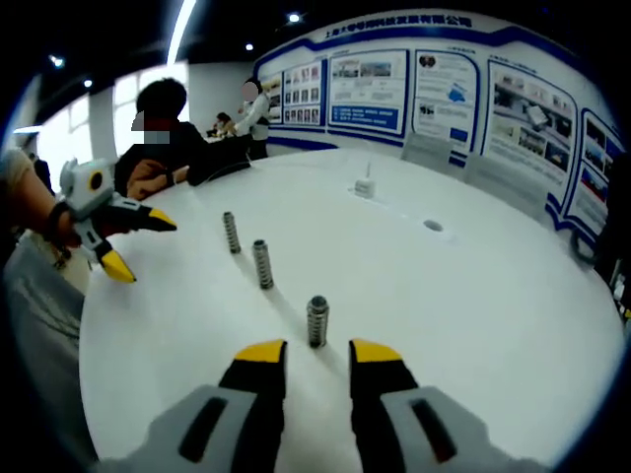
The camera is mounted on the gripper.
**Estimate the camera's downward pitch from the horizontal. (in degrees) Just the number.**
33

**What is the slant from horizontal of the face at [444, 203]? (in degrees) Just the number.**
0

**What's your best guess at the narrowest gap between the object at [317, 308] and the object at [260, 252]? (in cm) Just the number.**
8

